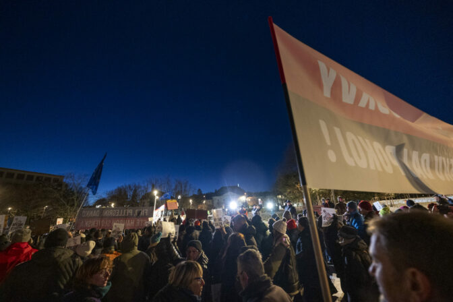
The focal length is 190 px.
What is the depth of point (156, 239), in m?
4.691
